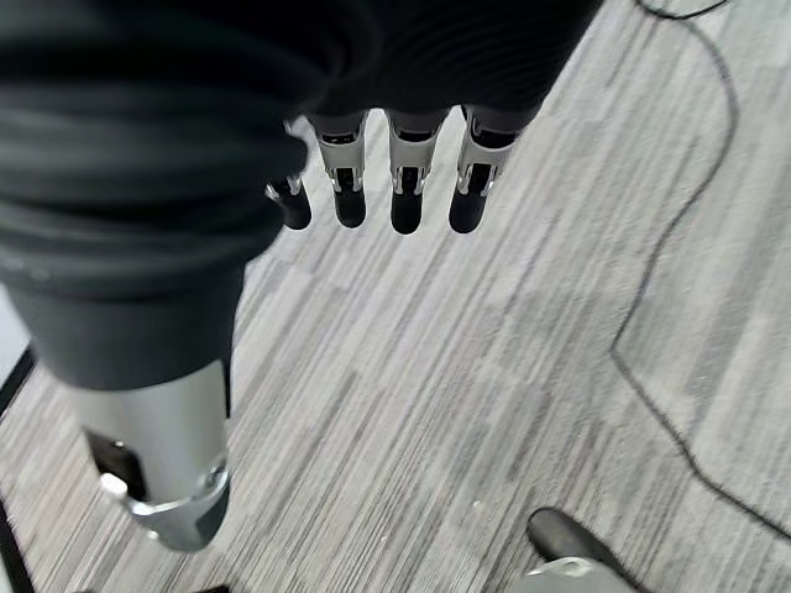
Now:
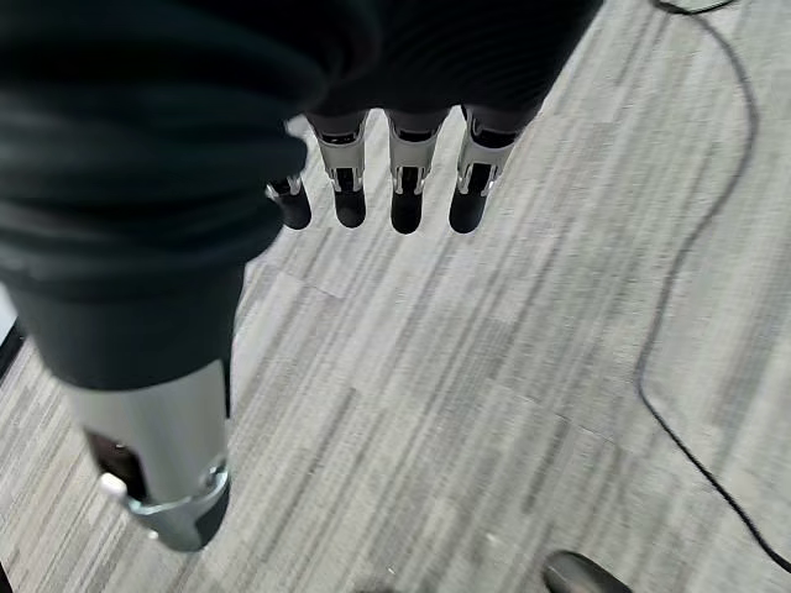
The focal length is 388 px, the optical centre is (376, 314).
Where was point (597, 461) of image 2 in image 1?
[577, 431]
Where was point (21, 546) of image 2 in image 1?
[40, 528]
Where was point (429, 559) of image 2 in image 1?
[419, 526]
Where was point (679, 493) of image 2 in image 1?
[653, 459]
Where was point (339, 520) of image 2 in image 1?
[337, 492]
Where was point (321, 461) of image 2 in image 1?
[323, 439]
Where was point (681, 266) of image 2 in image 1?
[662, 249]
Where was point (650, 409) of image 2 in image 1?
[628, 382]
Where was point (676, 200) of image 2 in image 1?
[658, 190]
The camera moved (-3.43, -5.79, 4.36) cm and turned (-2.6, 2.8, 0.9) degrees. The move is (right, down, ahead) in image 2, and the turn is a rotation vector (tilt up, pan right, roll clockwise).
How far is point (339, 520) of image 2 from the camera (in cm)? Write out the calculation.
In image 1: (337, 492)
Lens distortion: small
Without the rotation = (337, 492) rotated by (2.6, -2.8, -0.9) degrees = (321, 473)
Disparity in y = 473 - 520 = -47 px
Pixels from centre = 473 - 314 = 159 px
Depth = (focal length * move down - pixels from centre * move ahead) / disparity = (388 * (-5.79) - 159 * 4.36) / (-47) = (-2246.52 - 693.24) / (-47) = -2939.76 / (-47) = 62.5 cm
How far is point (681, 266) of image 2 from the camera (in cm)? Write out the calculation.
In image 1: (662, 249)
Lens distortion: small
Without the rotation = (662, 249) rotated by (2.6, -2.8, -0.9) degrees = (635, 229)
Disparity in x = 635 - 681 = -46 px
Pixels from centre = 635 - 376 = 259 px
Depth = (focal length * move right - pixels from centre * move ahead) / disparity = (388 * (-3.43) - 259 * 4.36) / (-46) = (-1330.84 - 1129.24) / (-46) = -2460.08 / (-46) = 53.5 cm
